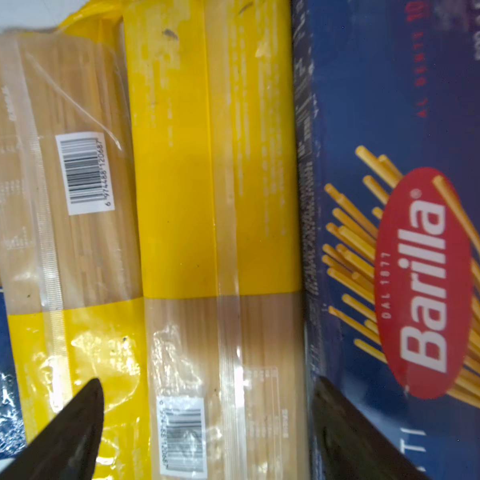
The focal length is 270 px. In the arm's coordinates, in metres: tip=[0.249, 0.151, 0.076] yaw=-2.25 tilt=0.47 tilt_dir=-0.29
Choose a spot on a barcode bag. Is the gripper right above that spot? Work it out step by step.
Barcode bag: pixel (51, 105)
Going straight down, the gripper lands at: (216, 343)
Gap right in the picture ~ -0.080 m
Gap up in the picture ~ 0.112 m
Picture right, in the arm's axes = (cos(yaw), sin(yaw)) = (cos(-2.25), sin(-2.25)) = (-0.628, -0.778)
Picture up, in the arm's axes = (-sin(yaw), cos(yaw)) = (0.778, -0.628)
Move = gap right * picture right + gap up * picture up = -0.080 * (-0.628, -0.778) + 0.112 * (0.778, -0.628) = (0.137, -0.008) m
New position = tip + move = (0.249, 0.151) + (0.137, -0.008) = (0.386, 0.143) m
Distance to move = sqrt(0.137**2 + (-0.008)**2) = 0.137 m
Lined up (within 0.02 m)? 0.137 >= 0.02, so no
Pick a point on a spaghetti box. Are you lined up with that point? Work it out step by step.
Spaghetti box: pixel (395, 65)
Going straight down, the gripper lands at: (216, 343)
Gap right in the picture ~ 0.073 m
Gap up in the picture ~ 0.113 m
Picture right, in the arm's axes = (cos(yaw), sin(yaw)) = (cos(-2.25), sin(-2.25)) = (-0.628, -0.778)
Picture up, in the arm's axes = (-sin(yaw), cos(yaw)) = (0.778, -0.628)
Move = gap right * picture right + gap up * picture up = 0.073 * (-0.628, -0.778) + 0.113 * (0.778, -0.628) = (0.042, -0.128) m
New position = tip + move = (0.249, 0.151) + (0.042, -0.128) = (0.291, 0.023) m
Distance to move = sqrt(0.042**2 + (-0.128)**2) = 0.135 m
Lined up (within 0.02 m)? 0.135 >= 0.02, so no
